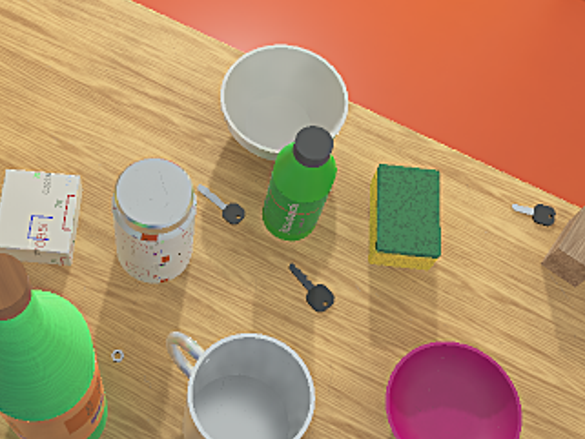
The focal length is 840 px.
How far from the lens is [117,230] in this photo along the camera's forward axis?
65.6 cm

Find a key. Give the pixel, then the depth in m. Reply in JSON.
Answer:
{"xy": [314, 292], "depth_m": 0.740}

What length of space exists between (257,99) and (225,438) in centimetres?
32.6

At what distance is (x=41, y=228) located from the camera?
700 mm

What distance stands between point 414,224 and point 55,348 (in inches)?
14.83

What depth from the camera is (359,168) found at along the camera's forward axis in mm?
804

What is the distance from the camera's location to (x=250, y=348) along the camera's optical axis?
2.062 feet

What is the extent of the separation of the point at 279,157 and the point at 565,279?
0.29 metres

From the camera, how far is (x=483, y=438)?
704 mm

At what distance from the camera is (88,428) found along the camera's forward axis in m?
0.60

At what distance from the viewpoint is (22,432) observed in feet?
1.83

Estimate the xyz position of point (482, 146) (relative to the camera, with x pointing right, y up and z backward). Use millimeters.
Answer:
(401, 154, -1860)

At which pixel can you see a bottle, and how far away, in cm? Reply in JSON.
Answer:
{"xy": [33, 359], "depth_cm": 45.6}

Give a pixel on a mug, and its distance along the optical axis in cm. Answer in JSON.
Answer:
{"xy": [243, 403], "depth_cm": 68.7}

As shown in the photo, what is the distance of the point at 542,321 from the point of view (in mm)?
764

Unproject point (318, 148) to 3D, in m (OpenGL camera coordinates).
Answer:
(0.019, 0.054, -0.654)
